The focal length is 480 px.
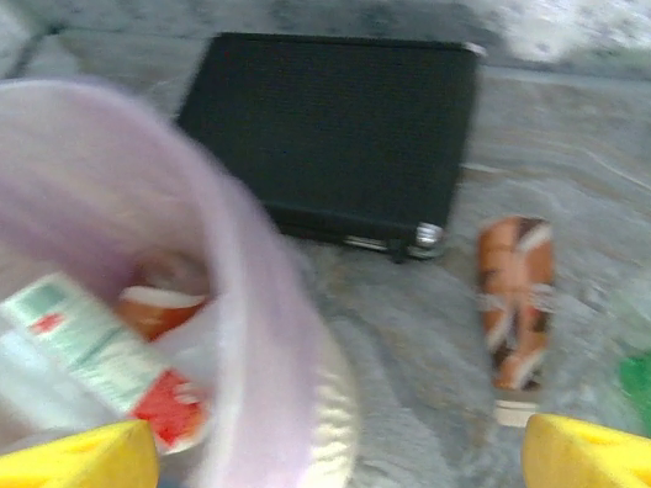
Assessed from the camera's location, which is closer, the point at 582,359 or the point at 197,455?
the point at 197,455

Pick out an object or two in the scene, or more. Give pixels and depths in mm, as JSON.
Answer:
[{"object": "brown-labelled bottle", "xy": [517, 297], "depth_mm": 364}]

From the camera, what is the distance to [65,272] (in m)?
0.354

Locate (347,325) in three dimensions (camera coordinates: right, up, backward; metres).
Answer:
(0.020, -0.076, -0.445)

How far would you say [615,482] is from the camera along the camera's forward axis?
6.3cm

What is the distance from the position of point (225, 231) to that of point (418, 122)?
31.3 cm

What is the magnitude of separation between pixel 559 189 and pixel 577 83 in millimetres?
120

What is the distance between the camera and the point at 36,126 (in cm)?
24.5

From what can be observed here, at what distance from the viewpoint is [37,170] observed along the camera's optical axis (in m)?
0.279

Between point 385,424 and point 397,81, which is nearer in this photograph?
point 385,424

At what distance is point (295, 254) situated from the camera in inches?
19.13

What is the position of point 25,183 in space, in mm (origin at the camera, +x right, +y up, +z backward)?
(-177, 36, -286)

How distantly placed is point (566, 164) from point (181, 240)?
352mm

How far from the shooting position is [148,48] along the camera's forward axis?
659 mm

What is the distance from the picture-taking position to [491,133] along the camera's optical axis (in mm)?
480

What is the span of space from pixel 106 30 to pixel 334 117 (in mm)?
459

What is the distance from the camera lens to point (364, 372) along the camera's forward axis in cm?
42.5

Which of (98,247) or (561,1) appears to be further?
(561,1)
